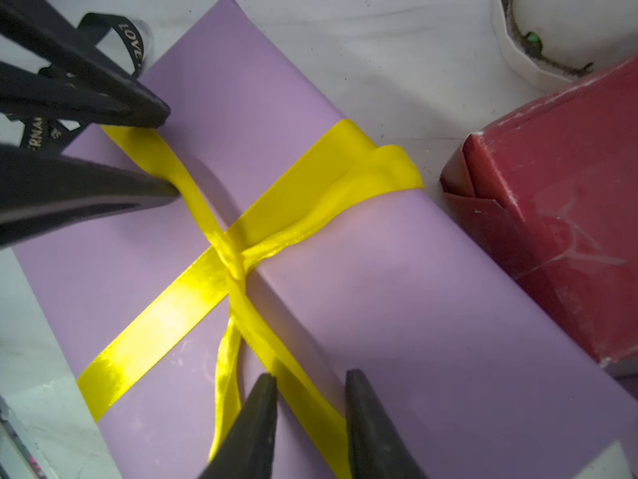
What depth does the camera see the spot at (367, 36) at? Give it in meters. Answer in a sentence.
In this image, the depth of the spot at (367, 36) is roughly 0.268 meters.

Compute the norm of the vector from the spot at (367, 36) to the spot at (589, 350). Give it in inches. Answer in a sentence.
The vector from the spot at (367, 36) to the spot at (589, 350) has a length of 11.3 inches.

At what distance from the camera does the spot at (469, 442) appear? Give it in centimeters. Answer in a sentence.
The spot at (469, 442) has a depth from the camera of 8.9 centimeters.

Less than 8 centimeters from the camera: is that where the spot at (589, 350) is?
No

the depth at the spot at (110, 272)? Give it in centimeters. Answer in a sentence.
The camera is separated from the spot at (110, 272) by 11.4 centimeters.

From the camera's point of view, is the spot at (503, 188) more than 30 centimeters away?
No

